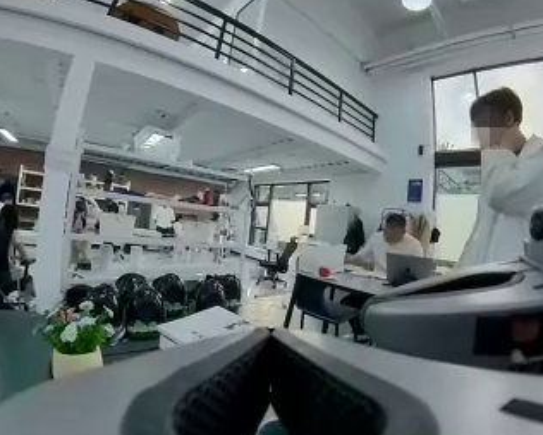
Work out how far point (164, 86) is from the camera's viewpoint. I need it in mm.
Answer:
2447 mm
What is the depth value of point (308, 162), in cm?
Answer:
594.0 cm
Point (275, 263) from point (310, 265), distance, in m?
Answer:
3.729 m
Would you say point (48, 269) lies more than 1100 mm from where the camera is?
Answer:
yes
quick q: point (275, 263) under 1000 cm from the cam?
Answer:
yes
